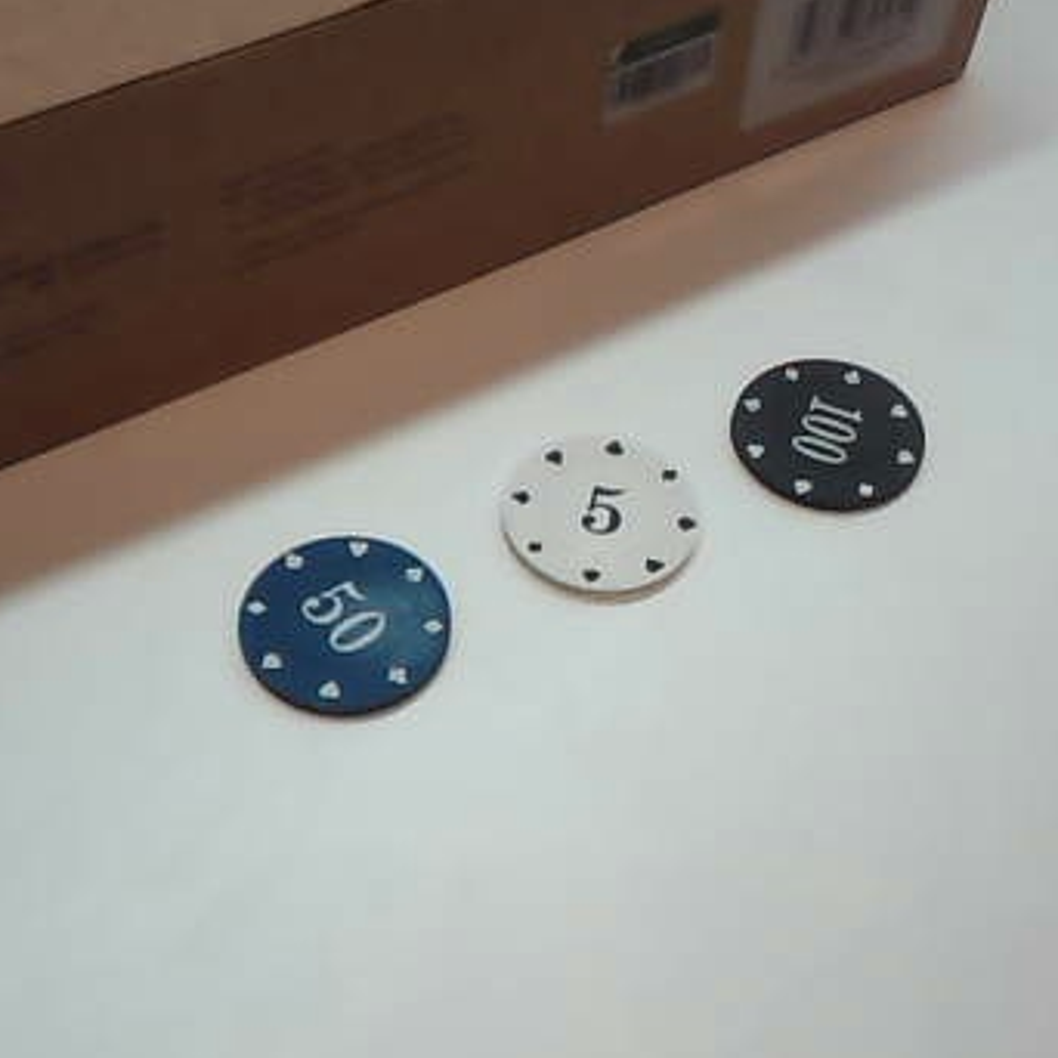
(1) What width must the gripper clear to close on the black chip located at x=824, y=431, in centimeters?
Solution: 3.9 cm
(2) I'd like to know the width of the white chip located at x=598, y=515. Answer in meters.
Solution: 0.038 m
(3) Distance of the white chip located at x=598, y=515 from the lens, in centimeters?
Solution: 26.8 cm
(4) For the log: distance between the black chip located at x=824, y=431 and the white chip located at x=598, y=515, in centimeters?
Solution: 5.2 cm
